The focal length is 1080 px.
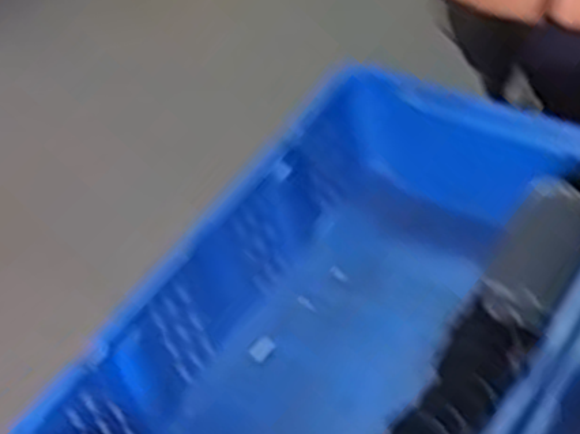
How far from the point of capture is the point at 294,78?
1.897 m

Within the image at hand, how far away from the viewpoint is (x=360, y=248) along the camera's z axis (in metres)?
1.407

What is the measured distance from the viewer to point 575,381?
3.424ft

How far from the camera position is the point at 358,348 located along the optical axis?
1.346 meters

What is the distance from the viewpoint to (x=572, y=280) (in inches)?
44.28

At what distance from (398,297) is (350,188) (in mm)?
153

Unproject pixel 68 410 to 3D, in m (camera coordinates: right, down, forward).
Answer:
(-0.226, 0.200, 1.150)

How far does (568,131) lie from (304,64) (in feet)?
2.321

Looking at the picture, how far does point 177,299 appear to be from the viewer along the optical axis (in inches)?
49.64

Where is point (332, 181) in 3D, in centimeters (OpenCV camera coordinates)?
(5.6, -4.5, 139.7)

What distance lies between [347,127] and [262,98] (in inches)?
21.59

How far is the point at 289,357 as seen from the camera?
4.358 feet

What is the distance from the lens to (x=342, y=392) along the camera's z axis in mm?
1338

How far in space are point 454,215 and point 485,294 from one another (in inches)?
9.08

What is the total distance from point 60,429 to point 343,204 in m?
0.465

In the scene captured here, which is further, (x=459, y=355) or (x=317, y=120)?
(x=317, y=120)

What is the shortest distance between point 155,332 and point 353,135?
1.181 feet

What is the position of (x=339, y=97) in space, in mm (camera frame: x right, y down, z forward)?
(63, -150, 1365)

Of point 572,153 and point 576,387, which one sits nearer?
point 576,387

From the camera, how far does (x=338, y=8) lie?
1898 millimetres
